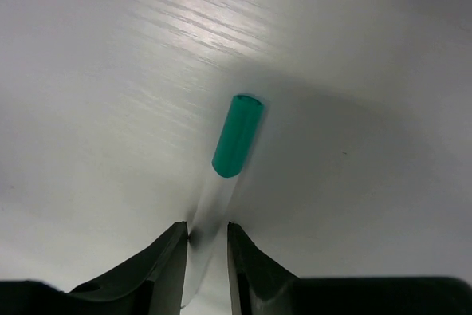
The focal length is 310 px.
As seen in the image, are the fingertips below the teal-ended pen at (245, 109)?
yes
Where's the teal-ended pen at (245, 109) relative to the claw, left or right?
right
